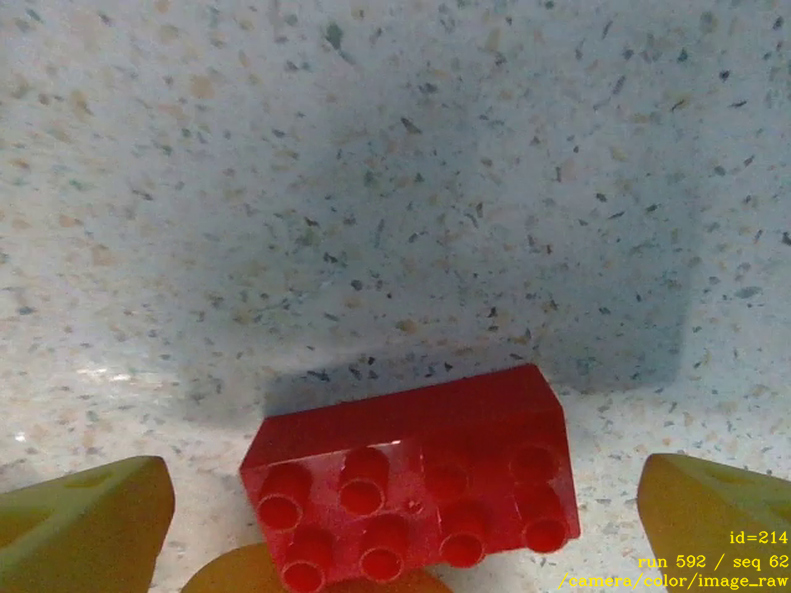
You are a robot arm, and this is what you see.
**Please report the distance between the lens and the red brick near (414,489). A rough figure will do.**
~9 centimetres

